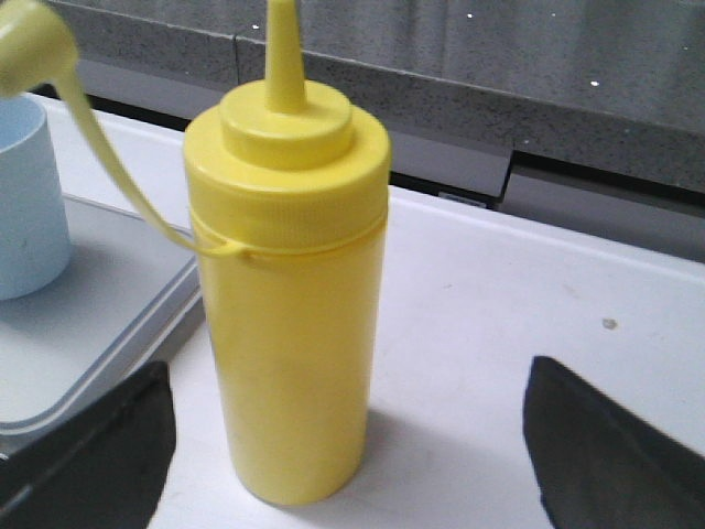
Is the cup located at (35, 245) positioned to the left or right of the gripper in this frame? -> left
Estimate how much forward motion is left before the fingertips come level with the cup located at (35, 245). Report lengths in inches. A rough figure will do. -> 6
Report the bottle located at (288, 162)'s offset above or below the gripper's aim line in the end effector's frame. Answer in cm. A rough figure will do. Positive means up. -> 4
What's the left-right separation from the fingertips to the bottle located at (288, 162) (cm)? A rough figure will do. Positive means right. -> -2
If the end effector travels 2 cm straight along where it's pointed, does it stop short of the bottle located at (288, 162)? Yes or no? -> yes
